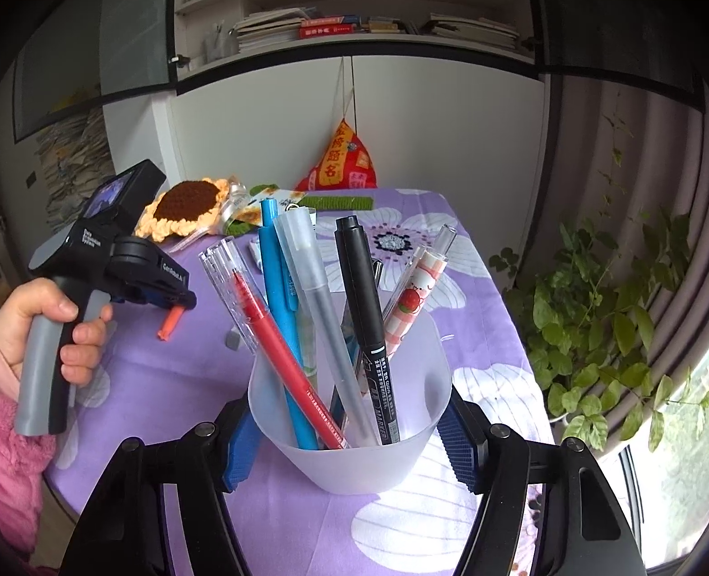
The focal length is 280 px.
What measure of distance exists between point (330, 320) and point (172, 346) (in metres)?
0.209

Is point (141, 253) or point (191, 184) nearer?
point (141, 253)

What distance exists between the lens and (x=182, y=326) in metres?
0.238

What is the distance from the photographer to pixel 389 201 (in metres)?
0.455

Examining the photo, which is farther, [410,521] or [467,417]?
[410,521]

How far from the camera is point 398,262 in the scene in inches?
12.10

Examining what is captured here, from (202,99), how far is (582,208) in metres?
1.037

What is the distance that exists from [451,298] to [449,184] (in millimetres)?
542

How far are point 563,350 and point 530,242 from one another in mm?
535

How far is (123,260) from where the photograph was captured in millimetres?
128

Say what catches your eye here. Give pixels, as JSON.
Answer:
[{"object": "leafy plant", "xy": [594, 318]}]

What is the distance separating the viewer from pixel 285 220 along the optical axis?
3.35 inches

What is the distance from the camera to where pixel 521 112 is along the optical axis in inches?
20.80

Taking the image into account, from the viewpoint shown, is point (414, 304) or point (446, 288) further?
point (446, 288)

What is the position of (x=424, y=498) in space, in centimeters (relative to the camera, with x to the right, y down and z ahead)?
(4.0, 11.7, 12.0)

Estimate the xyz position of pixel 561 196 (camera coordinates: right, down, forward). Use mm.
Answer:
(595, -274, 610)

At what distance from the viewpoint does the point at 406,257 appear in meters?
0.317

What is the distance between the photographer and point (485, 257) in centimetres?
81.5
